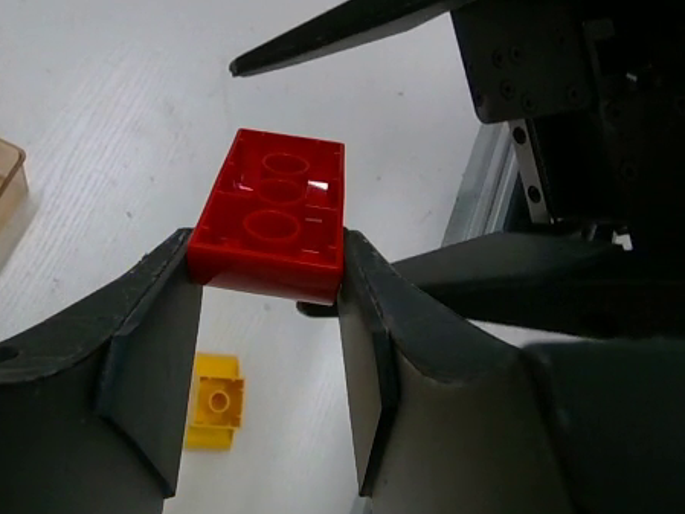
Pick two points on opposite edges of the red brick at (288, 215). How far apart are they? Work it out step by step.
Actual size ≈ 3.1 cm
Opposite edges: (207, 202), (342, 225)
Apparent size = √((342 − 207)² + (225 − 202)²) = 137 px
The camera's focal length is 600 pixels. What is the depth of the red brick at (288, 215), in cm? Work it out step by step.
Depth = focal length × actual size / apparent size = 600 × 3.1 / 137 = 13.6 cm
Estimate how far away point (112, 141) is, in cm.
45.7
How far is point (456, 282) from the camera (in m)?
0.154
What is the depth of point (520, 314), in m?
0.149
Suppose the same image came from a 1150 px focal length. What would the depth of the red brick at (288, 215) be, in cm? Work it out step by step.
Depth = focal length × actual size / apparent size = 1150 × 3.1 / 137 = 26.0 cm
